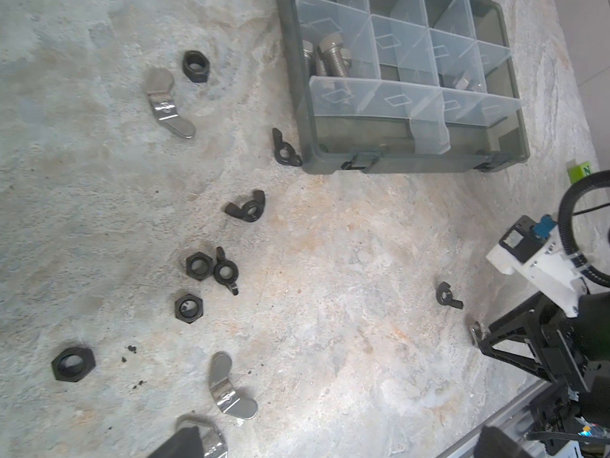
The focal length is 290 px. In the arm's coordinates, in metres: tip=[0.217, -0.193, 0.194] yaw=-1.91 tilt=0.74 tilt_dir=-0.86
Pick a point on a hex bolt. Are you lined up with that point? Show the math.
Hex bolt: at (331, 43)
Going straight down, the gripper lands at: (250, 366)
Gap right in the image ≈ 0.059 m
Gap up in the image ≈ 0.286 m
Image right, in the arm's axes = (cos(yaw), sin(yaw)) = (cos(-1.91), sin(-1.91)) = (-0.333, -0.943)
Image up, in the arm's axes = (-sin(yaw), cos(yaw)) = (0.943, -0.333)
Move = gap right × image right + gap up × image up = 0.059 × (-0.333, -0.943) + 0.286 × (0.943, -0.333) = (0.250, -0.151) m
New position = tip + move = (0.217, -0.193) + (0.250, -0.151) = (0.467, -0.344) m
Length of the move = √(0.250² + (-0.151)²) = 0.292 m
Lined up (within 0.02 m)? 0.292 ≥ 0.02, so no
